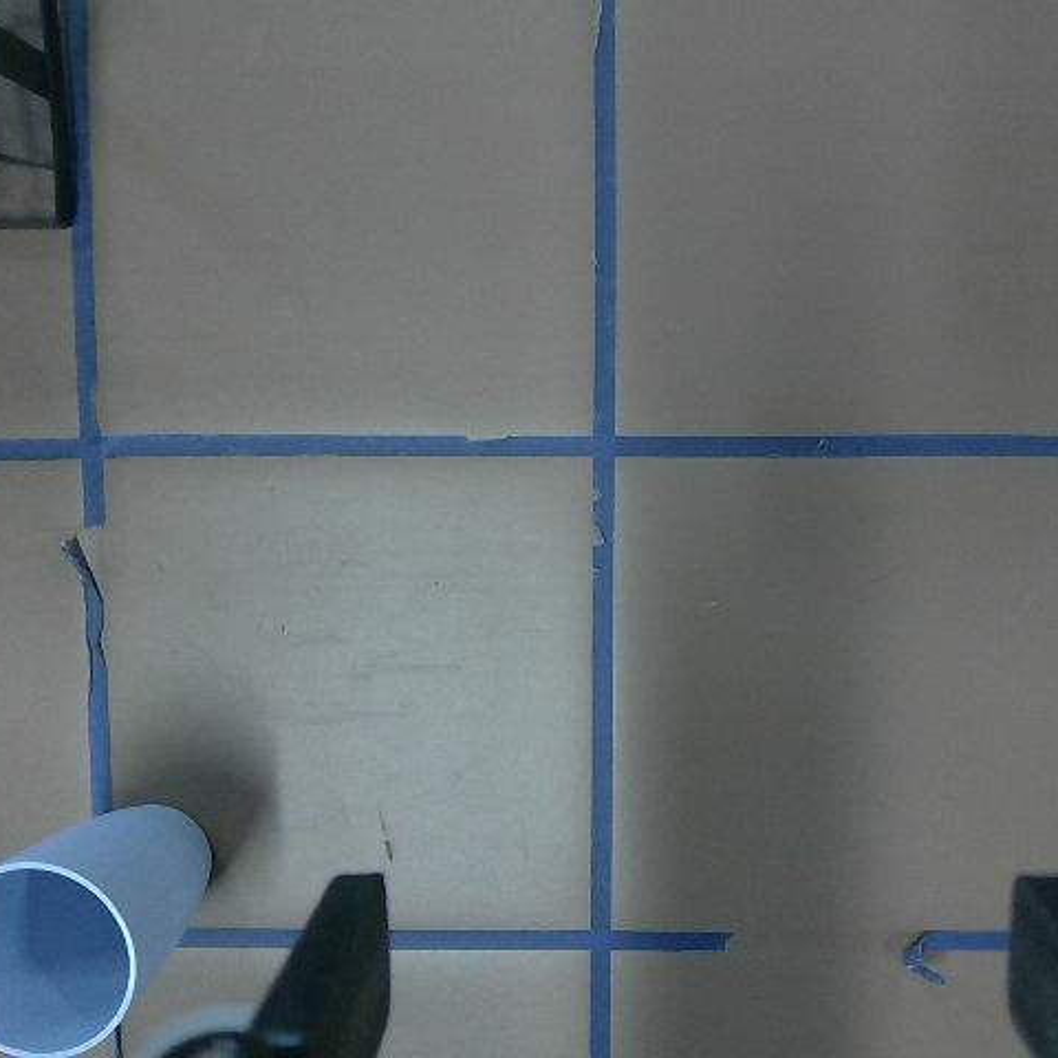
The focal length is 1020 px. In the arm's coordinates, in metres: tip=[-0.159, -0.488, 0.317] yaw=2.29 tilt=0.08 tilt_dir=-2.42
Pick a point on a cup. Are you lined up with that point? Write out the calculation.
Cup: at (49, 942)
Where the gripper would land: (645, 632)
Gap right in the picture ≈ -0.265 m
Gap up in the picture ≈ -0.124 m
Picture right, in the arm's axes = (cos(yaw), sin(yaw)) = (cos(2.29), sin(2.29)) = (-0.659, 0.752)
Picture up, in the arm's axes = (-sin(yaw), cos(yaw)) = (-0.752, -0.659)
Move = gap right * picture right + gap up * picture up = -0.265 * (-0.659, 0.752) + (-0.124) * (-0.752, -0.659) = (0.268, -0.118) m
Target = tip + move = (-0.159, -0.488) + (0.268, -0.118) = (0.109, -0.606) m
Distance to move = sqrt(0.268^2 + (-0.118)^2) = 0.293 m
Lined up (within 0.02 m)? 0.293 >= 0.02, so no
